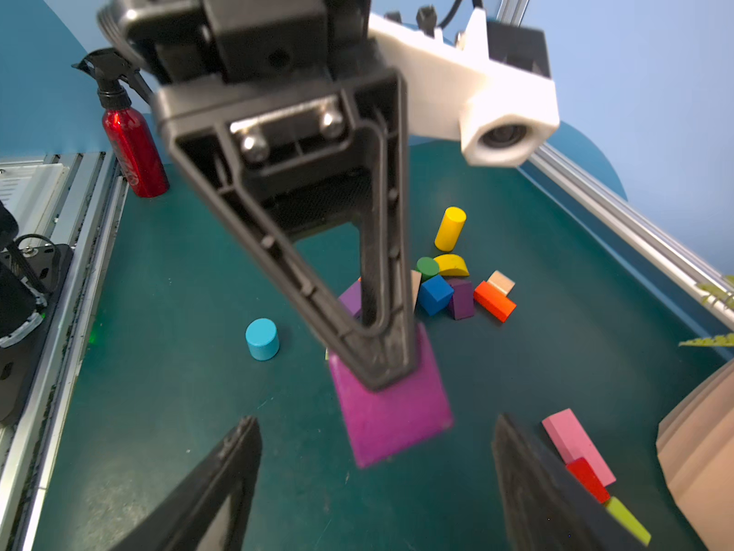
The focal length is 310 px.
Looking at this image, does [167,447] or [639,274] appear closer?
[167,447]

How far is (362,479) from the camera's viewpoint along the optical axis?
0.908ft

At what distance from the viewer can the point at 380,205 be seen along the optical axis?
98 millimetres

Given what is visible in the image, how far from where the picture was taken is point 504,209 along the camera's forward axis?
22.60 inches

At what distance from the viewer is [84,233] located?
40.5 cm

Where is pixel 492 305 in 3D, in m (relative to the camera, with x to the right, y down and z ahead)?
(0.164, 0.034, 0.402)

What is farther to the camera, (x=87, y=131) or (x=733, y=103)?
(x=87, y=131)

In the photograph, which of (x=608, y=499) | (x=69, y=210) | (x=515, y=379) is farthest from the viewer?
(x=69, y=210)

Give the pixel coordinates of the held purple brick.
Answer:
[390, 414]

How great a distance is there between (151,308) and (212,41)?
34.9 cm

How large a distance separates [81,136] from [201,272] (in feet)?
1.133

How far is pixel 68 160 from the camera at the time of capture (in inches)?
19.55

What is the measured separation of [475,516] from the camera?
271 millimetres

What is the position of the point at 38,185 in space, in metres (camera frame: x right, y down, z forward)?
(-0.485, -0.124, 0.454)

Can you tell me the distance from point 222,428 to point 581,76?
0.728m

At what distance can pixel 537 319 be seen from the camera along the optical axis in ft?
1.368

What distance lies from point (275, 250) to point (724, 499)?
1.331 ft

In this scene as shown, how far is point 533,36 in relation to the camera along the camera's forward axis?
136mm
